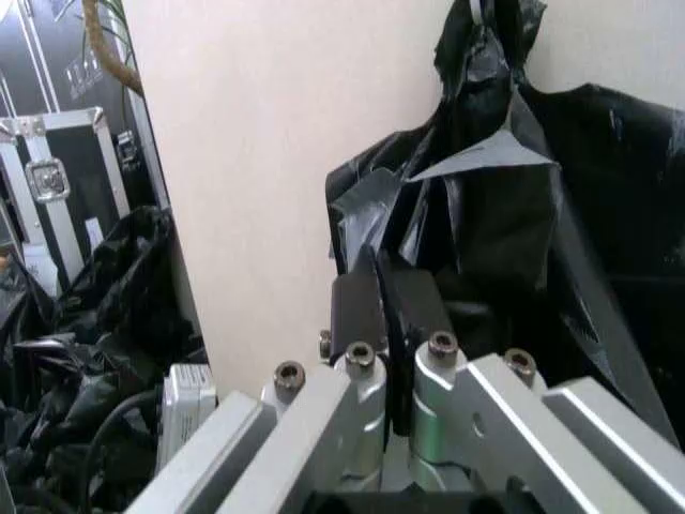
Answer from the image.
Operator: I want to know how far pixel x=109, y=232 is from the camera.
Robot: 0.990 m
Operator: Where along the depth axis is pixel x=264, y=334, counting from the camera?
Robot: 0.608 m
Operator: Camera distance of pixel x=155, y=169?
Robot: 1.276 m
Operator: Judging from the image, how far is pixel x=36, y=371 from pixel x=582, y=71?
Robot: 0.953 m
Operator: How far from the camera would you say pixel x=582, y=71 is?
Robot: 0.272 m
Operator: Estimate the camera's range to pixel x=36, y=371.
Robot: 0.700 m
Operator: Which one is less deep in the scene, pixel x=221, y=223 or pixel x=286, y=76?
Robot: Pixel x=286, y=76
